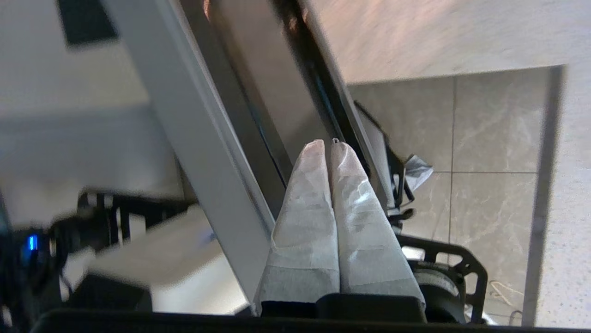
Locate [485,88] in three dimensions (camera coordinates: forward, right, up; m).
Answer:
(0.974, 0.623, 0.261)

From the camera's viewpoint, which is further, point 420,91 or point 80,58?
point 420,91

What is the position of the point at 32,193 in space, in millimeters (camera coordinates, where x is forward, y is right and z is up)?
(842, -753, -74)

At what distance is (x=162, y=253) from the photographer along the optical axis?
1.238 feet

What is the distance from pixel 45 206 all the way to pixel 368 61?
39.76 inches

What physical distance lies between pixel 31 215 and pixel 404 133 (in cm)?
121.9

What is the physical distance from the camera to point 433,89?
3.387ft

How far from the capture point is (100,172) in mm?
1035

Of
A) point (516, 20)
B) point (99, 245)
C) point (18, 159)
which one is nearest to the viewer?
point (516, 20)

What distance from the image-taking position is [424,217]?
3.872ft

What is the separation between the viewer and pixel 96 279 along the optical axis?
1.060ft

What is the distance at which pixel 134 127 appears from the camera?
115.8 cm

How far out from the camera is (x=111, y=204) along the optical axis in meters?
0.621

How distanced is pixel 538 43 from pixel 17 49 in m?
0.811

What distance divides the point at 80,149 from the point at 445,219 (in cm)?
132.3

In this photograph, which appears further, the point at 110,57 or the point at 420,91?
the point at 420,91

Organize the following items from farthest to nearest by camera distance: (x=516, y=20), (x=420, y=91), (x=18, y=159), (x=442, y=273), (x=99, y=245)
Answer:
(x=420, y=91), (x=18, y=159), (x=99, y=245), (x=442, y=273), (x=516, y=20)

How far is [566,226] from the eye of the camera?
33.3cm

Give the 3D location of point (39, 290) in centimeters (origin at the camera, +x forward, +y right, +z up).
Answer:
(49.5, -43.2, -20.7)

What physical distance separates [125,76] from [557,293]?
67.5 cm

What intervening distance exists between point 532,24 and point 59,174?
3.783ft

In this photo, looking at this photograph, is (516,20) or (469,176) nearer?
(516,20)

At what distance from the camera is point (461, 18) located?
316mm
